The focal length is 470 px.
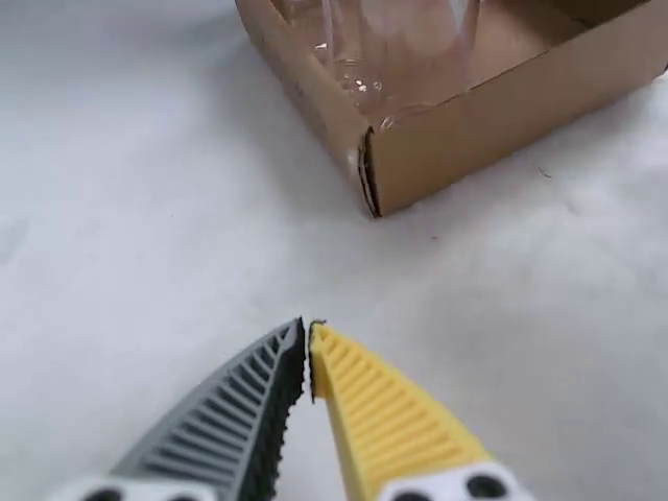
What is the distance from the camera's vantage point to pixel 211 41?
29.3 centimetres

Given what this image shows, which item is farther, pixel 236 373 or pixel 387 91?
pixel 387 91

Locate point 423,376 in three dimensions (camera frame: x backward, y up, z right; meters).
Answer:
(-0.170, -0.045, 0.031)

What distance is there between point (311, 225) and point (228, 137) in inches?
3.01

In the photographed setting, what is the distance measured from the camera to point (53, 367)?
0.193 m

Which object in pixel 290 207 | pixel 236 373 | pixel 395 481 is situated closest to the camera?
pixel 395 481

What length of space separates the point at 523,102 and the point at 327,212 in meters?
0.092

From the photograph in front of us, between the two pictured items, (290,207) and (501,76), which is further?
(290,207)

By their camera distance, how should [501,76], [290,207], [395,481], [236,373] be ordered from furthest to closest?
[290,207] → [501,76] → [236,373] → [395,481]

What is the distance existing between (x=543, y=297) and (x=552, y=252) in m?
0.021

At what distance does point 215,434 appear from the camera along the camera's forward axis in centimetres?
8.8

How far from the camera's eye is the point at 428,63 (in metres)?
0.252

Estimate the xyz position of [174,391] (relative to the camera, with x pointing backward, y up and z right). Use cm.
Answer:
(-18.0, -5.3, -6.1)

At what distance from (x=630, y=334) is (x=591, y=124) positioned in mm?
101

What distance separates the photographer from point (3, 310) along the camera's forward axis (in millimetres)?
211

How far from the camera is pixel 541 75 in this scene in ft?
0.586

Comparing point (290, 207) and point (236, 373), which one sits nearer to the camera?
point (236, 373)

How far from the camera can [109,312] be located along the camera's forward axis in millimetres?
203

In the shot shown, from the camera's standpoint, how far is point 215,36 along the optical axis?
0.295 meters

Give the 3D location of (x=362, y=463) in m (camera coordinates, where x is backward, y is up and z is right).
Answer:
(-0.085, -0.038, 0.005)

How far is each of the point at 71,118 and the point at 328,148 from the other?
16.2 centimetres

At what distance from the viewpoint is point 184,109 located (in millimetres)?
264

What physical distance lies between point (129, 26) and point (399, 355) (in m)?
0.285
